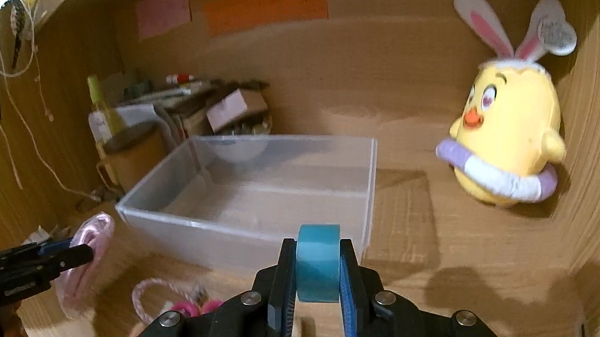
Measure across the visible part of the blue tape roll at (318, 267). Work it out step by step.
Real span ≈ 3.6 cm
Opposite edges: (317, 303), (318, 224)
Span in pixels = √((318 − 317)² + (303 − 224)²) = 79 px
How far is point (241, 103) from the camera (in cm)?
36.1
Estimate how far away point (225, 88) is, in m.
0.368
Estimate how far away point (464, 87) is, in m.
0.326
